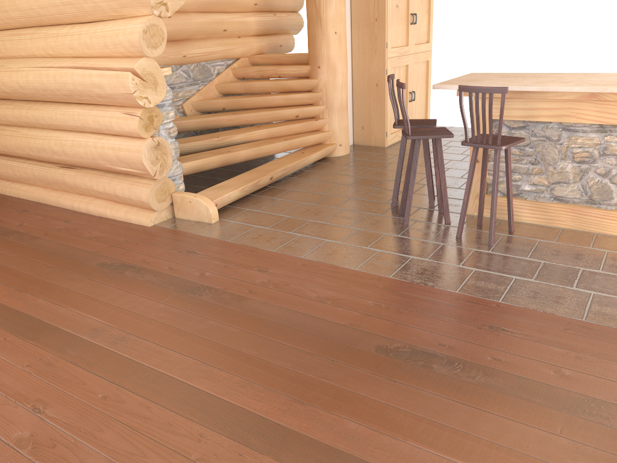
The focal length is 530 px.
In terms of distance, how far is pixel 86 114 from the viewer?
549 centimetres

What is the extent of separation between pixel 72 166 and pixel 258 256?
2.94 metres

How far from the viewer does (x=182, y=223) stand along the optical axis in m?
5.46

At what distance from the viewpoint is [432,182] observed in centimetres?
574

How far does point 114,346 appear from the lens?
3.37 metres

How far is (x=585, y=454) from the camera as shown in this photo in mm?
2354

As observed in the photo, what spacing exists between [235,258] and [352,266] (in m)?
1.01

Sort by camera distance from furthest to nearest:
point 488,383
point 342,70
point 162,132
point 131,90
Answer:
point 342,70
point 162,132
point 131,90
point 488,383

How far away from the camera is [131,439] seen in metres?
2.58

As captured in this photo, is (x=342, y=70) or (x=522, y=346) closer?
(x=522, y=346)

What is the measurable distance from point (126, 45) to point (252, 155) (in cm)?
217

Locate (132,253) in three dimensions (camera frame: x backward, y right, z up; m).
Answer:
(-4.79, -1.58, -0.20)

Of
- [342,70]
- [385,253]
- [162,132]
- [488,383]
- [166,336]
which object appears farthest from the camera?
[342,70]

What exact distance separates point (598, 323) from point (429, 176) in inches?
97.3

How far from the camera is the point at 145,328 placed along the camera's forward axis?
11.7ft

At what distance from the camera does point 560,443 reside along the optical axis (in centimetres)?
242

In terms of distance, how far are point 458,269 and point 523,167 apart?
144 cm

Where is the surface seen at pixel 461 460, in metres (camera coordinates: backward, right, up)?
(-2.36, 0.67, -1.01)

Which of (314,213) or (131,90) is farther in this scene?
(314,213)

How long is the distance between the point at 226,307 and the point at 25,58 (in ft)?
13.8

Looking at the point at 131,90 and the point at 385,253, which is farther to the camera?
the point at 131,90

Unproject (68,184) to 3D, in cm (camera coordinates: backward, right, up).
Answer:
(-608, -273, 53)

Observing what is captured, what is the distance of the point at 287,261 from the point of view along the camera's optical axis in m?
4.46
